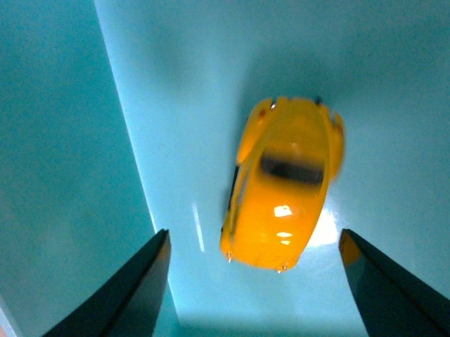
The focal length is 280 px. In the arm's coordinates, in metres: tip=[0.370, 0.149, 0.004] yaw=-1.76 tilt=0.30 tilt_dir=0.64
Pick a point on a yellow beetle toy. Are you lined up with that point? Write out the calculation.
Yellow beetle toy: pixel (283, 184)
Spot straight below the gripper: (254, 213)
Error right in the image ≈ 0.010 m
Error up in the image ≈ 0.013 m
Image right, in the arm's axes = (cos(yaw), sin(yaw)) = (cos(-1.76), sin(-1.76)) = (-0.188, -0.982)
Image up, in the arm's axes = (-sin(yaw), cos(yaw)) = (0.982, -0.188)
Move = error right × image right + error up × image up = 0.010 × (-0.188, -0.982) + 0.013 × (0.982, -0.188) = (0.011, -0.012) m
New position = tip + move = (0.370, 0.149) + (0.011, -0.012) = (0.381, 0.137) m
Distance to move = √(0.011² + (-0.012)²) = 0.016 m
Lined up (within 0.02 m)? 0.016 < 0.02, so yes
